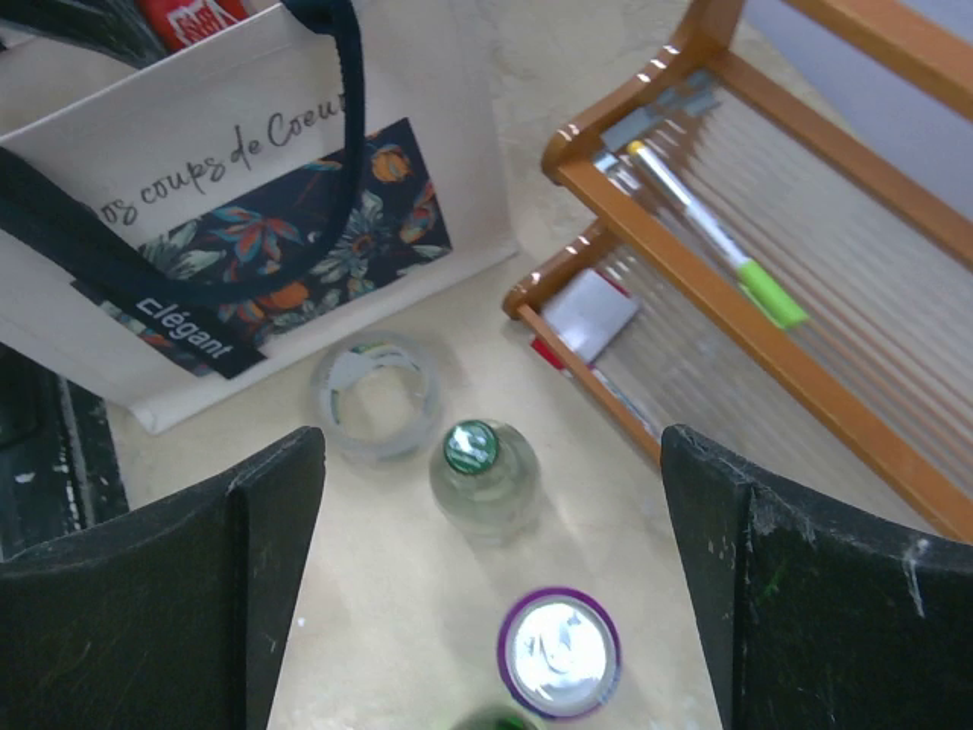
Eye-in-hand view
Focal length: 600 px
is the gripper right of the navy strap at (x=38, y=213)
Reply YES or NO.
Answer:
YES
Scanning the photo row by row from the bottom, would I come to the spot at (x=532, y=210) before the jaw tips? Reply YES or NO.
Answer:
NO
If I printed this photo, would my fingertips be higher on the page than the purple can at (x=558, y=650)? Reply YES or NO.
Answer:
YES
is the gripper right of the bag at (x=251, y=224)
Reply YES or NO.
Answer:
YES
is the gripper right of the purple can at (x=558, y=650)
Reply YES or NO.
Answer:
NO
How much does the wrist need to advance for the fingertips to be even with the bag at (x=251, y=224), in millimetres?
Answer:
181 millimetres
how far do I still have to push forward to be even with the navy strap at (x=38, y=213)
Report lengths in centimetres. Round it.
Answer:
13 centimetres
